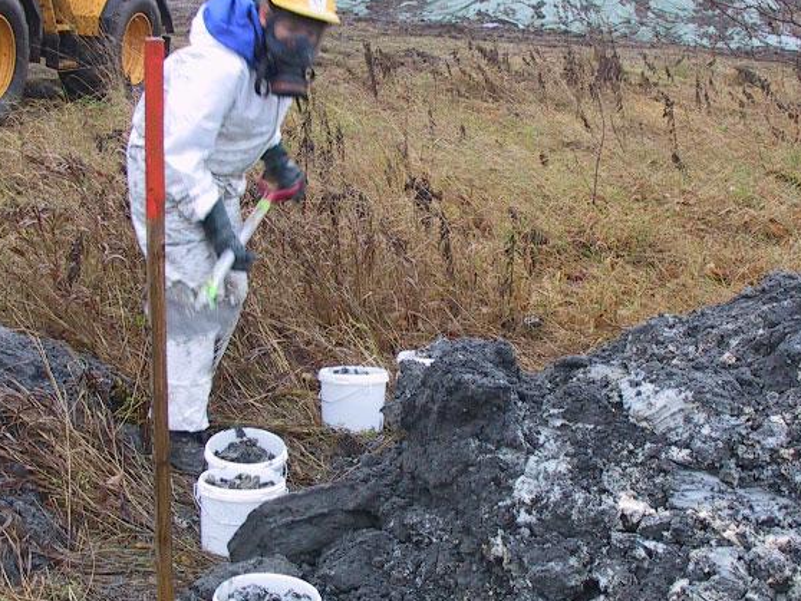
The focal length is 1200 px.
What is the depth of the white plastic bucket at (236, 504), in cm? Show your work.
Endpoints: (194, 491), (287, 491)
Actual size ≈ 30.2 cm
Size in the image = 287 − 194 = 93 px
Distance from the camera = focal length × actual size / size in the image = 1200 × 30.2 / 93 = 389.7 cm
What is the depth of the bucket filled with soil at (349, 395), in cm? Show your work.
Endpoints: (319, 399), (386, 399)
Actual size ≈ 27.2 cm
Size in the image = 386 − 319 = 67 px
Distance from the camera = focal length × actual size / size in the image = 1200 × 27.2 / 67 = 487.2 cm
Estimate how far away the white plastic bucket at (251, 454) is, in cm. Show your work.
Endpoints: (204, 450), (288, 452)
Actual size ≈ 29.4 cm
Size in the image = √((288 − 204)² + (452 − 450)²) = 84 px
Distance from the camera = focal length × actual size / size in the image = 1200 × 29.4 / 84 = 420.0 cm
